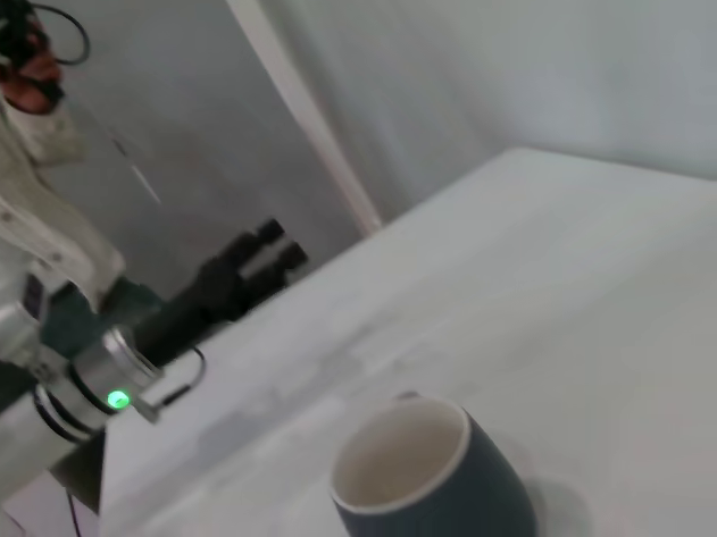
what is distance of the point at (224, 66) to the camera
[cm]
154.1 cm
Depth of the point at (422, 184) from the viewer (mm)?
1145 mm
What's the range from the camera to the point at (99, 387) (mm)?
541 mm
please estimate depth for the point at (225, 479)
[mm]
576 mm
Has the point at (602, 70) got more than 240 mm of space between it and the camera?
Yep
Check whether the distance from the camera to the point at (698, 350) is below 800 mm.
Yep
